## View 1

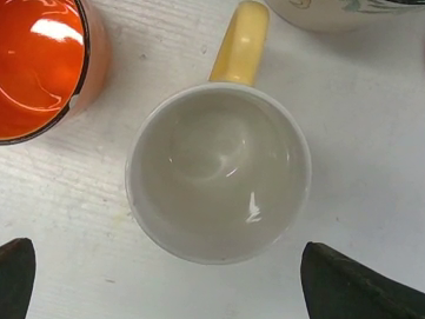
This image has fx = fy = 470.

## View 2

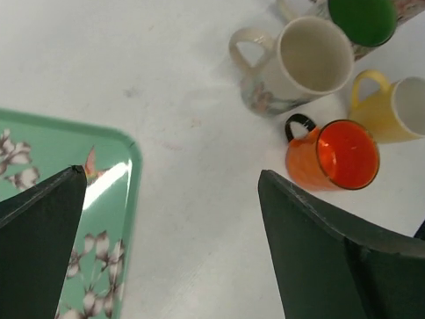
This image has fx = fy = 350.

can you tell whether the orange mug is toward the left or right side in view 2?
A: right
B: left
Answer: A: right
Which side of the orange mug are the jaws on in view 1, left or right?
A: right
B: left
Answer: A: right
